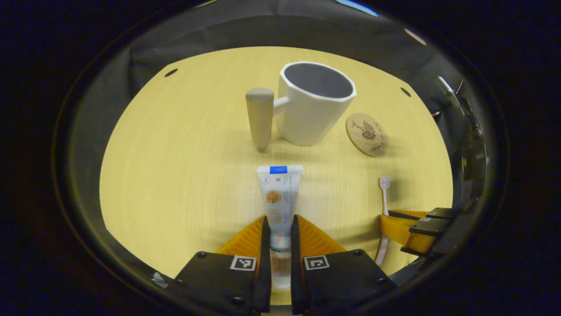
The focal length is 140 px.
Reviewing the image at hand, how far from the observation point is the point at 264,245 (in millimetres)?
89

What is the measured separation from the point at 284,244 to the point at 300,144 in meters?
0.151

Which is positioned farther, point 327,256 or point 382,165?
point 382,165

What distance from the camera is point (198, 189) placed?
177 millimetres

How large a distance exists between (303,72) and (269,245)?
20.2 cm

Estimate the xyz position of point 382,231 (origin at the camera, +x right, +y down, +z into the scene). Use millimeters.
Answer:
(165, 128, 153)

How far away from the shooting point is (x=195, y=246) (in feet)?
0.466

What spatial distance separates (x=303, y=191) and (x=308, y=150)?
69 millimetres

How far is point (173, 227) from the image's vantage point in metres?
0.149

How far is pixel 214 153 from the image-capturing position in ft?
0.652

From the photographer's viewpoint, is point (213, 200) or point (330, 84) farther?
point (213, 200)

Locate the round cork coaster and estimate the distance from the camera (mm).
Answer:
(367,134), 224 mm

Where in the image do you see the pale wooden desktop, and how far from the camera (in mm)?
[184, 166], 188 mm

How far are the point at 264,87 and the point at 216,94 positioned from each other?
107 mm

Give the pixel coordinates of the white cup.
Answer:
(313,108)

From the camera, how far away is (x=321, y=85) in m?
0.151

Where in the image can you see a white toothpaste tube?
(280,193)

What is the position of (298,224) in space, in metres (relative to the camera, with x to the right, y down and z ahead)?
(0.018, 0.070, 0.122)

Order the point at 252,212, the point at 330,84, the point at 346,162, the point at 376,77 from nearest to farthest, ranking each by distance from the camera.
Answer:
the point at 330,84
the point at 252,212
the point at 346,162
the point at 376,77

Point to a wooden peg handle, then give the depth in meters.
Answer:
[260,117], 0.111 meters

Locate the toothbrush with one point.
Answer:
[383, 197]

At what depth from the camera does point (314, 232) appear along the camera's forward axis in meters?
0.106

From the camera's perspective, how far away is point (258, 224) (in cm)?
12.6
